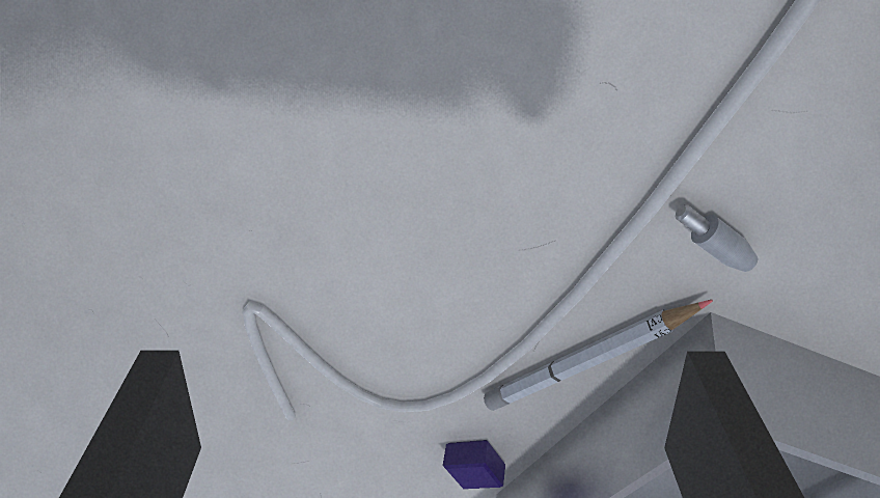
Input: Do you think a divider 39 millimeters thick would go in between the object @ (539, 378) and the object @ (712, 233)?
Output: nope
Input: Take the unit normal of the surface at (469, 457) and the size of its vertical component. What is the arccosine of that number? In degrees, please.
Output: 90
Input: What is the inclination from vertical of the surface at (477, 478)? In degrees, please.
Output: 90
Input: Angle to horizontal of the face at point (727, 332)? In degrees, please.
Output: 90
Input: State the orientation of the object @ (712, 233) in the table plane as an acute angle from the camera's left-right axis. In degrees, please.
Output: 36
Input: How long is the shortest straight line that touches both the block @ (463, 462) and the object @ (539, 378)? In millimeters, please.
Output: 40
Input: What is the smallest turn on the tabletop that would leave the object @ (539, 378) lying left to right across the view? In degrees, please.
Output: 50
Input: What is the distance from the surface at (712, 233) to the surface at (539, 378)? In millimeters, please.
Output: 105
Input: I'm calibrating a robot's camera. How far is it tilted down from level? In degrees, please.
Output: 42
